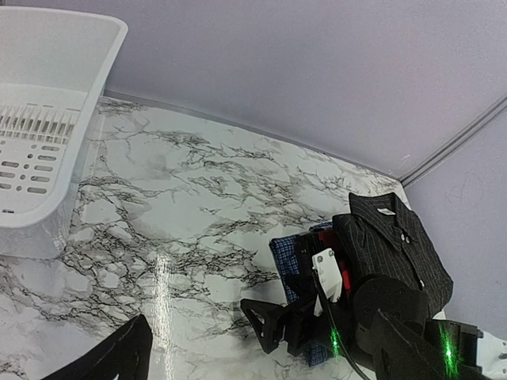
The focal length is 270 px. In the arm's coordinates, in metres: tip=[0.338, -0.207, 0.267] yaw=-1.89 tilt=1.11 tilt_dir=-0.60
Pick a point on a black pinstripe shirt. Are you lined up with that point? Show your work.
Black pinstripe shirt: at (384, 237)
Where the gripper would land if lowered vertically: (161, 345)
Offset right in the image ~ 0.274 m
Offset up in the image ~ 0.146 m
Image right, in the arm's axes = (cos(yaw), sin(yaw)) = (cos(-1.89), sin(-1.89)) = (-0.314, -0.949)
Image up, in the arm's axes = (-sin(yaw), cos(yaw)) = (0.949, -0.314)
Move = offset right * image right + offset up * image up = 0.274 * (-0.314, -0.949) + 0.146 * (0.949, -0.314) = (0.053, -0.306) m
Goal = tip + move = (0.338, -0.207) + (0.053, -0.306) = (0.391, -0.513) m
Length of the move = sqrt(0.053**2 + (-0.306)**2) = 0.311 m
Lined up (within 0.02 m)? 0.311 >= 0.02, so no
